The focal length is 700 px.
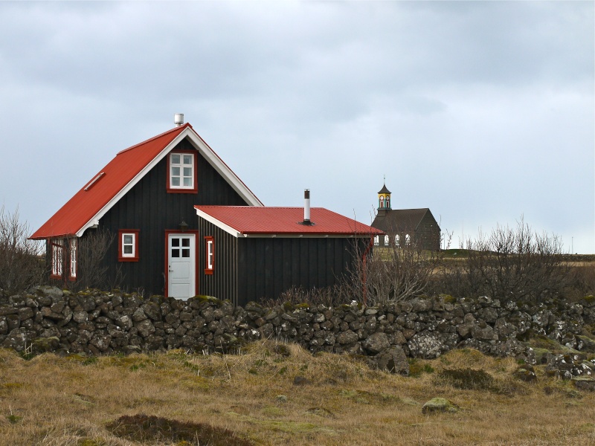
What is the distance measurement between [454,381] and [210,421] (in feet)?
20.1

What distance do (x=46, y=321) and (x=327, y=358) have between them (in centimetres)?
589

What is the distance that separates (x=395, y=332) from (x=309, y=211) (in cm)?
700

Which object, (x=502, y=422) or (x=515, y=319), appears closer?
(x=502, y=422)

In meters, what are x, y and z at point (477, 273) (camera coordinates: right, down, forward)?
(5.81, 1.62, 22.56)

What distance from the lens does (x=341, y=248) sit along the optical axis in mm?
22062

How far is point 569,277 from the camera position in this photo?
2678cm

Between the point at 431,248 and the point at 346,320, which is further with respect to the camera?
the point at 431,248

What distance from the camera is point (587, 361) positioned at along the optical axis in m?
15.2

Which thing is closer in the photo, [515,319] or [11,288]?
[515,319]

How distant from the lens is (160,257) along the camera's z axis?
24109 mm

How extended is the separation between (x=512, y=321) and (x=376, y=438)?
9.32m

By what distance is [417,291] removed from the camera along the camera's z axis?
64.8 ft

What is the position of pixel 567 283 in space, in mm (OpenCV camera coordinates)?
(9919, 2224, 25703)

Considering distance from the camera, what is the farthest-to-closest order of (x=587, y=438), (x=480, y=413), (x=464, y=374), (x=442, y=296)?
(x=442, y=296), (x=464, y=374), (x=480, y=413), (x=587, y=438)

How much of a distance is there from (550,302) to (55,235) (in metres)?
17.2

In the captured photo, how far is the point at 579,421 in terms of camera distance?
10773 mm

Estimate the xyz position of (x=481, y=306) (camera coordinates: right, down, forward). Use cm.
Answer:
(448, 203, 1703)

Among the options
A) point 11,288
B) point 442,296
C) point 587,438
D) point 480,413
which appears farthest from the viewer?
point 11,288

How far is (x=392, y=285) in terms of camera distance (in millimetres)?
19797

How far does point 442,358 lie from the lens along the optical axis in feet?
51.6

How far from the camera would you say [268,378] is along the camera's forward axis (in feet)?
43.5

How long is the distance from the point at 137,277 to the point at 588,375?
14701 millimetres
